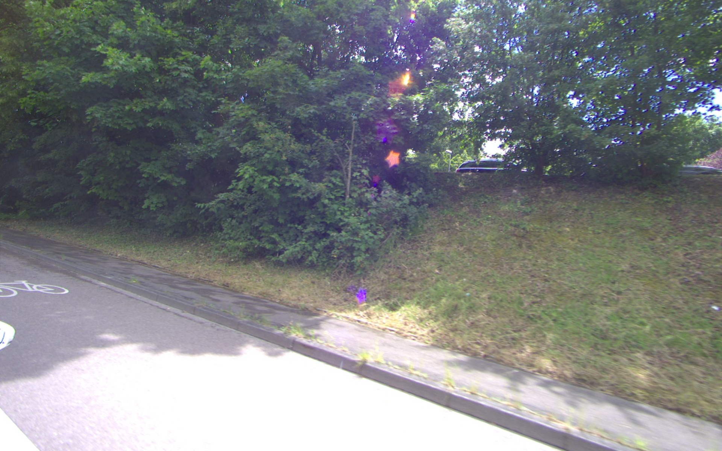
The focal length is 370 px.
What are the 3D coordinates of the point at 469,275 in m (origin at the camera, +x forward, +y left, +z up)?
(7.44, -2.15, -0.77)

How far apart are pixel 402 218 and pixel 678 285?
17.8 ft

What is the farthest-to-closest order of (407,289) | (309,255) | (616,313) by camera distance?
(309,255), (407,289), (616,313)

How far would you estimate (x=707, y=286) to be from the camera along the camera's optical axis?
614 centimetres

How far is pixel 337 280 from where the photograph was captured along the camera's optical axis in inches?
319

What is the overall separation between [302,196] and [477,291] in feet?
13.7

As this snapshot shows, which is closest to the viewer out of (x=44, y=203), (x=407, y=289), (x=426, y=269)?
(x=407, y=289)

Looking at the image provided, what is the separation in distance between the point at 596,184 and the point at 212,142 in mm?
10853

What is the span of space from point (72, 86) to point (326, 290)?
8.67 m

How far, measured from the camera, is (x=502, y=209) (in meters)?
10.1

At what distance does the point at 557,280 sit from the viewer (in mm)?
6830

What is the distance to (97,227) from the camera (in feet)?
45.4

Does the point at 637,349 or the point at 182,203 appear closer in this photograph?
the point at 637,349

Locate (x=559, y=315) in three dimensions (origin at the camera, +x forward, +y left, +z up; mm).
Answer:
(5869, -3111, -1224)

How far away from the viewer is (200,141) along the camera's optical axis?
35.5ft

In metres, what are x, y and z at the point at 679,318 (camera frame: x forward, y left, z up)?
(5.56, -4.74, -1.20)

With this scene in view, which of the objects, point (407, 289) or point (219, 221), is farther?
point (219, 221)

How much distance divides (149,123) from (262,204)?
381 centimetres

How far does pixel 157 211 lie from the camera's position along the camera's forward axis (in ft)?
39.0

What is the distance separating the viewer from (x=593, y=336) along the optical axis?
17.3 ft

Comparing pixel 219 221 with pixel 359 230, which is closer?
pixel 359 230

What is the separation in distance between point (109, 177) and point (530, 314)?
12456mm

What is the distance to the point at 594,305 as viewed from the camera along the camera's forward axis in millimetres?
6100
